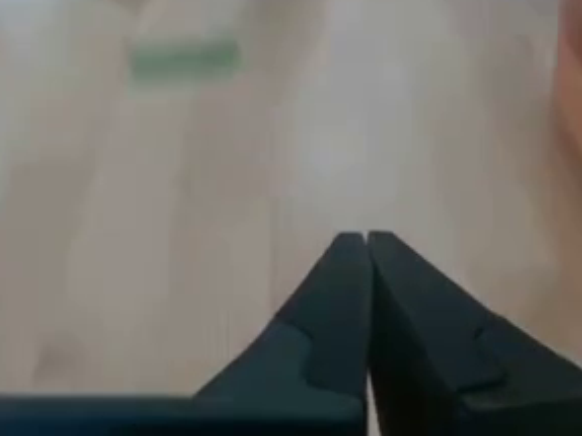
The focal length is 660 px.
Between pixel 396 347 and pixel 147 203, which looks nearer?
pixel 396 347

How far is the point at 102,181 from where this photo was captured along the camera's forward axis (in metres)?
0.347

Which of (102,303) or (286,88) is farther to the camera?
(286,88)

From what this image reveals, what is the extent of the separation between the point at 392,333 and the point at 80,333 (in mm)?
221

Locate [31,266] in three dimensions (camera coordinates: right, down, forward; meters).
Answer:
(-0.118, 0.022, 0.302)

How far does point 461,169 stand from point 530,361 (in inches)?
12.38

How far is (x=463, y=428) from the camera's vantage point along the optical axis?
6.2cm

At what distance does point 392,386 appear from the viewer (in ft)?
0.277

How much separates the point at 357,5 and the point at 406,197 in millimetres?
230

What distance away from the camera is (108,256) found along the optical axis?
30.9 cm

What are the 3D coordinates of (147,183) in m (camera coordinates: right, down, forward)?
(-0.076, -0.019, 0.349)

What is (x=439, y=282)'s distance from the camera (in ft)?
0.287

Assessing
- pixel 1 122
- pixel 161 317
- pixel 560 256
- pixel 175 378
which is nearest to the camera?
pixel 175 378

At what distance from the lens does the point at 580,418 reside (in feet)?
0.144

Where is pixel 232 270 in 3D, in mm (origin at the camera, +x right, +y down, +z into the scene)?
(-27, 24, 306)

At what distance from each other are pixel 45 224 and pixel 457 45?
31.4 centimetres

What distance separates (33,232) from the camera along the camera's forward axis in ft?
1.045

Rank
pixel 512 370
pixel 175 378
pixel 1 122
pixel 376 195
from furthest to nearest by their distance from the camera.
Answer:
pixel 1 122, pixel 376 195, pixel 175 378, pixel 512 370

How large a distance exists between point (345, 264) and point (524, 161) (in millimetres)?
314

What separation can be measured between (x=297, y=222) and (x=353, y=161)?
0.199 ft

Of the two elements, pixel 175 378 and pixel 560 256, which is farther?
pixel 560 256

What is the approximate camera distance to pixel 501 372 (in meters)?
0.065

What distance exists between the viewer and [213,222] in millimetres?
329
